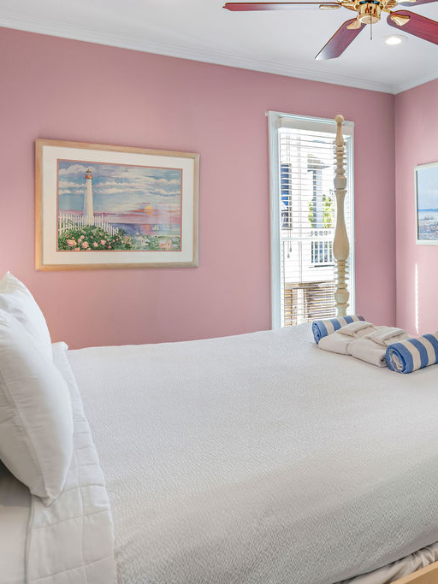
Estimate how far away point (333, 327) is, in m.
2.312
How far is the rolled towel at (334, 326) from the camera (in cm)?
237.7
